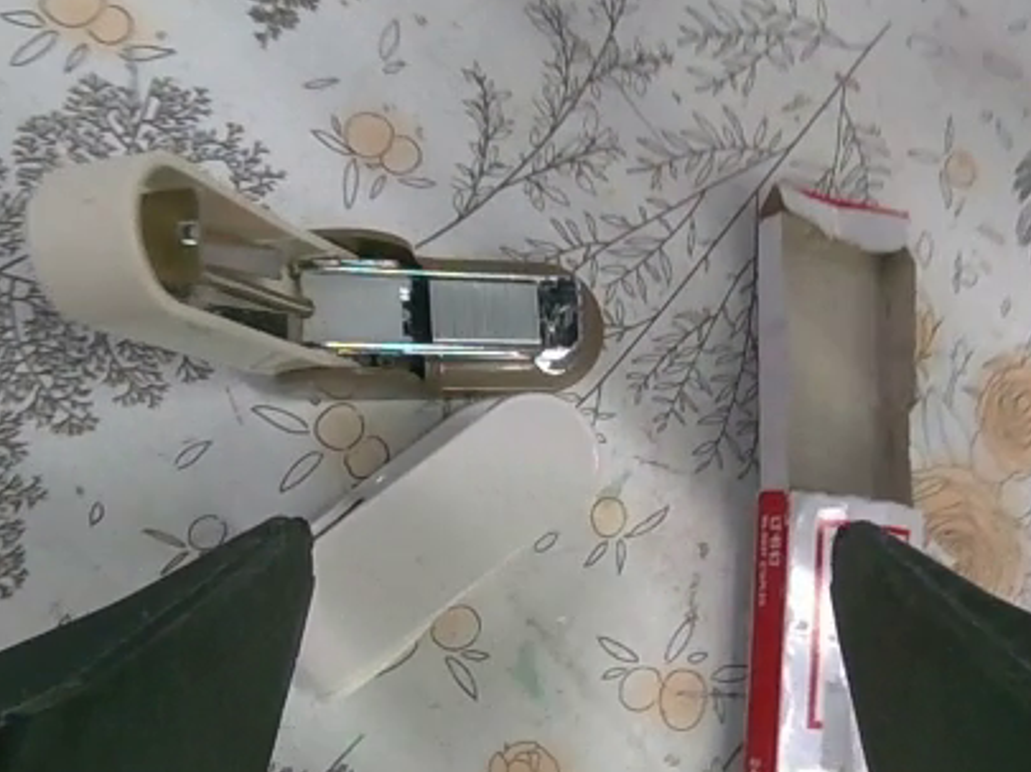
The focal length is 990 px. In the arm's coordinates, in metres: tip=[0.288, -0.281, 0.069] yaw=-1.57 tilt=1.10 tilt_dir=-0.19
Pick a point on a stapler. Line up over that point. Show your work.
Stapler: pixel (408, 314)
Going straight down, the gripper lands at: (516, 549)
Gap right in the image ~ -0.019 m
Gap up in the image ~ 0.043 m
Image right, in the arm's axes = (cos(yaw), sin(yaw)) = (cos(-1.57), sin(-1.57)) = (0.001, -1.000)
Image up, in the arm's axes = (-sin(yaw), cos(yaw)) = (1.000, 0.001)
Move = gap right * image right + gap up * image up = -0.019 * (0.001, -1.000) + 0.043 * (1.000, 0.001) = (0.043, 0.019) m
Target = tip + move = (0.288, -0.281) + (0.043, 0.019) = (0.331, -0.262) m
Length of the move = sqrt(0.043**2 + 0.019**2) = 0.047 m
Lined up to begin with (within 0.02 m)? 0.047 >= 0.02, so no
